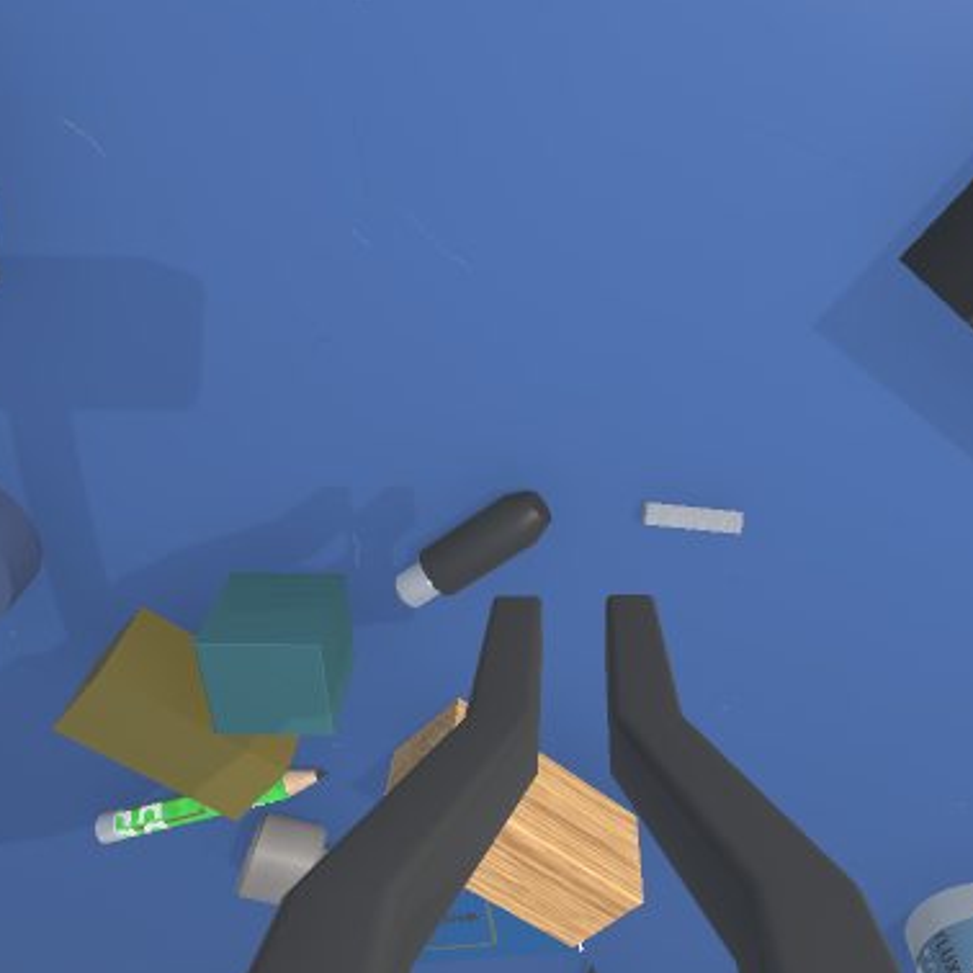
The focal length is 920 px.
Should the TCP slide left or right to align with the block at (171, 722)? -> left
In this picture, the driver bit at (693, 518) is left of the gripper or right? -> right
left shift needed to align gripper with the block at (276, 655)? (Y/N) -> Y
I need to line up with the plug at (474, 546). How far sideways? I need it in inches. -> left 1 in
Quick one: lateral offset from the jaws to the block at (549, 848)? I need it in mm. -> left 10 mm
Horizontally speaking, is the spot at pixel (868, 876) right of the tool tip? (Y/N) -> Y
